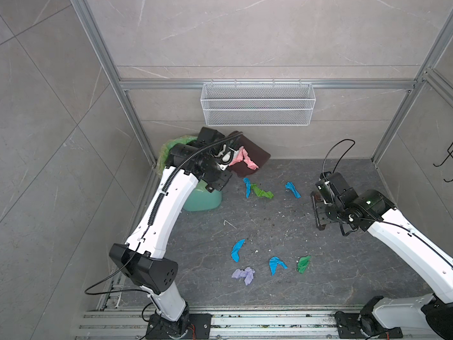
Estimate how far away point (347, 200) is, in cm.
55.2
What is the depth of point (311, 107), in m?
0.901
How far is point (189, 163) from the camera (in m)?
0.487
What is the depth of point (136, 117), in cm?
104.7
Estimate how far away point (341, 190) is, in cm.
55.6
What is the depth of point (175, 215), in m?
0.478
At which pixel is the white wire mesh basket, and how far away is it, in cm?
(222, 104), 91.3 cm
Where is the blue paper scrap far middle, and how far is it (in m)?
(290, 185), 1.107 m
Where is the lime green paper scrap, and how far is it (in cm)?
(267, 194), 106.9 cm
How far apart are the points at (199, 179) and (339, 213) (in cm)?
34.5
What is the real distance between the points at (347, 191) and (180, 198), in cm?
38.2
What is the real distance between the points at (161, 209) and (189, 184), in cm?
7.4
